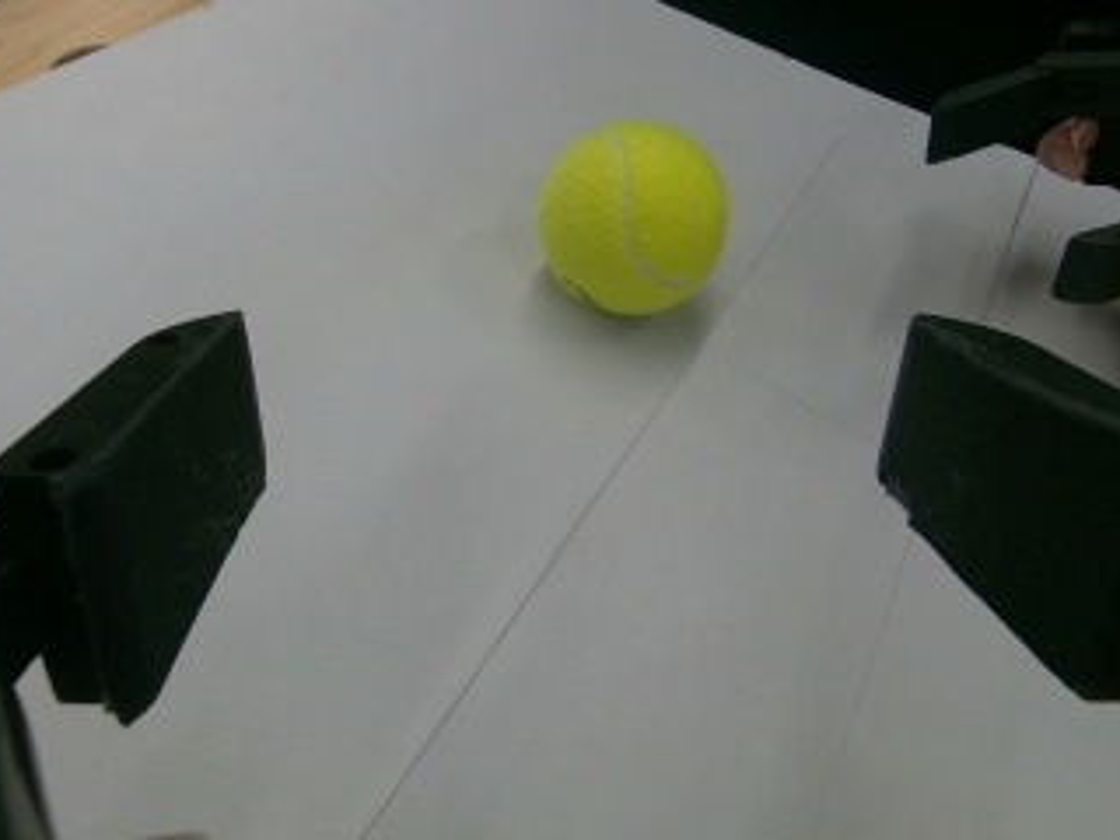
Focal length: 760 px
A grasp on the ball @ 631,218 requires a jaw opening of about 6 cm.
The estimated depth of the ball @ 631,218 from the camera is 24 cm.
